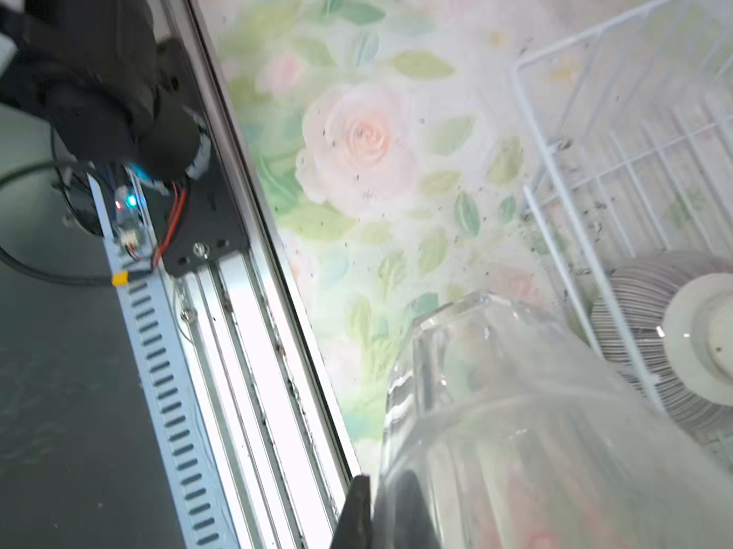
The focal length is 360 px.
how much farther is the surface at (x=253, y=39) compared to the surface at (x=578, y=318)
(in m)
~0.075 m.

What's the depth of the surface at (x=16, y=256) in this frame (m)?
~0.334 m.

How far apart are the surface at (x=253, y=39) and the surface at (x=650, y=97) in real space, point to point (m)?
~0.345 m.

